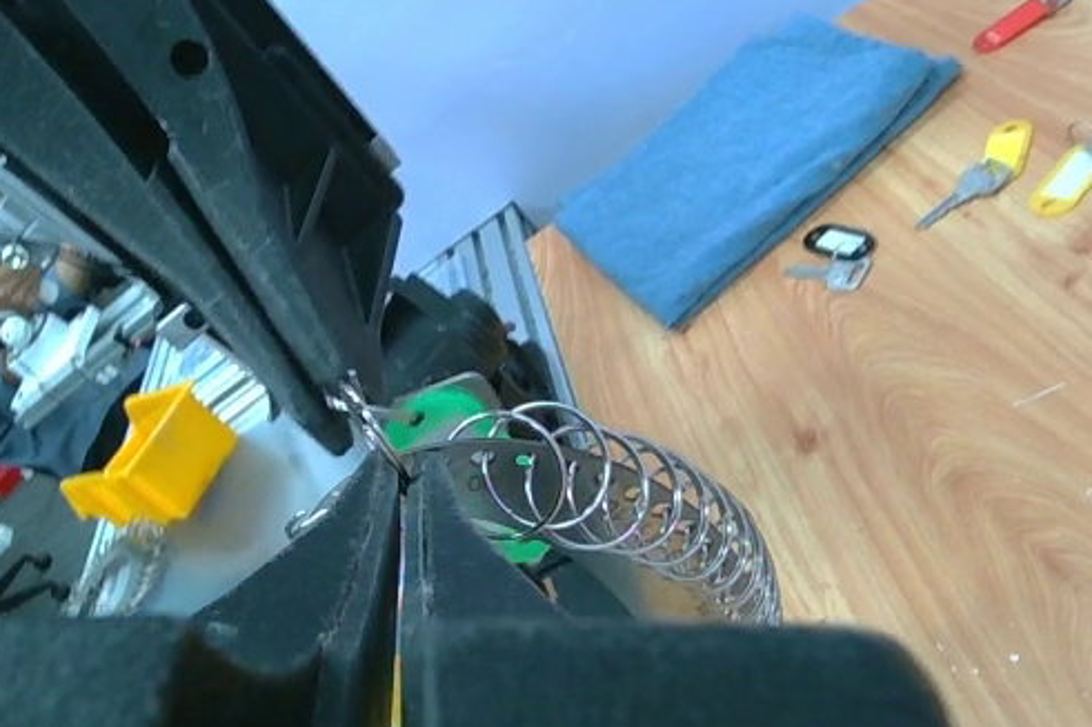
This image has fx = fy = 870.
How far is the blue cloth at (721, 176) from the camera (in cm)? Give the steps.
Physical size ≈ 23.5 cm
Endpoints: (608, 276), (877, 40)
Apparent size = √((877 - 608)² + (276 - 40)²) = 358 px
Distance = focal length · physical size / apparent size = 870 · 23.5 / 358 = 57.1 cm
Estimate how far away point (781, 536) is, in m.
0.425
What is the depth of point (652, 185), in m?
0.660
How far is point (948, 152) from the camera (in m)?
0.508
